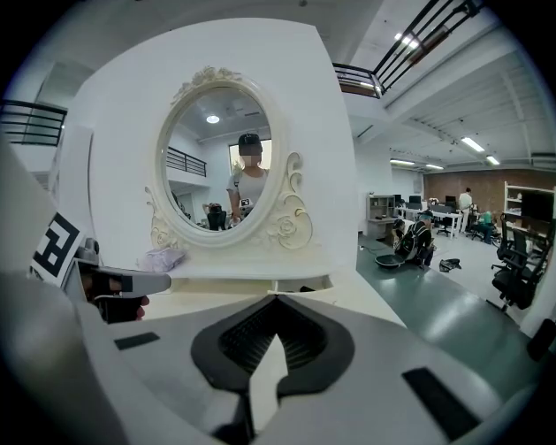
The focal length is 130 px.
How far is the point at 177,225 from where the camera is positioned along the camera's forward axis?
428 millimetres

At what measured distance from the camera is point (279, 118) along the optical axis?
363 millimetres

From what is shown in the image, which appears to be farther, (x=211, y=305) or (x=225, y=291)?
(x=225, y=291)

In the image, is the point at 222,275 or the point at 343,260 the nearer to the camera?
the point at 222,275

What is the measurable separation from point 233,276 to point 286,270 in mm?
144

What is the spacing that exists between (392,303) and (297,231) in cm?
142.1

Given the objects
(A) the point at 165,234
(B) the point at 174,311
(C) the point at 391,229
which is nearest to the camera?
(B) the point at 174,311

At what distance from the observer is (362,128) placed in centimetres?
221.7

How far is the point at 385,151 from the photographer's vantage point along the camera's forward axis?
9.310 ft

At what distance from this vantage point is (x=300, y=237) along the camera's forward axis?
0.423m

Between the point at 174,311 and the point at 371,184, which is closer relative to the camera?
the point at 174,311

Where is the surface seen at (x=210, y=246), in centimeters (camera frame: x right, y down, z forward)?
(-23.4, 8.2, 43.4)

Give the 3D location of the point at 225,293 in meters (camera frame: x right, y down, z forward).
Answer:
(-0.171, 0.229, 0.387)

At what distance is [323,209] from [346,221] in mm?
101

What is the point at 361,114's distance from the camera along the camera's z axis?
5.430ft

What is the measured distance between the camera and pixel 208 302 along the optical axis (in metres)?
0.343

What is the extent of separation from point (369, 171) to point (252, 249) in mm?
3731

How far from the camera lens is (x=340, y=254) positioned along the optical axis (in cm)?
46.4

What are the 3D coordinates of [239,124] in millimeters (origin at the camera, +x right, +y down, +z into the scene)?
(-141, -356, 417)

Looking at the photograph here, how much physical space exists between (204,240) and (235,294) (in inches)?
8.31

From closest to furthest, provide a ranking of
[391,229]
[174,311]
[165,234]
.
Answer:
[174,311] < [165,234] < [391,229]

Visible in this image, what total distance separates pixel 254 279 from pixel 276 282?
59mm

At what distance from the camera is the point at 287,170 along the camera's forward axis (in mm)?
392
